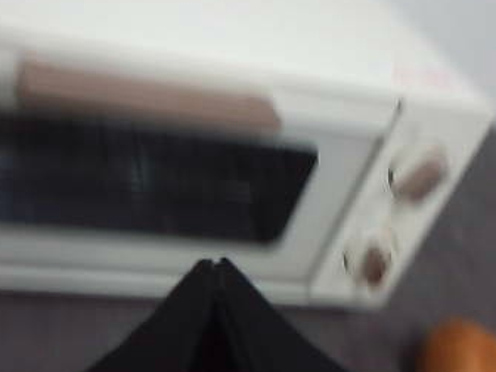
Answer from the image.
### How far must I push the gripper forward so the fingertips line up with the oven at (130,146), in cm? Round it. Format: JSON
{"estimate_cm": 25}

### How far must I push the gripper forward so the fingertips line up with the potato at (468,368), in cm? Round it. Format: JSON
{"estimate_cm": 24}

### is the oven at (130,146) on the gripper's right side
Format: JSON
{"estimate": false}

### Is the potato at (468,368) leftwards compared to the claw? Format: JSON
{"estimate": false}

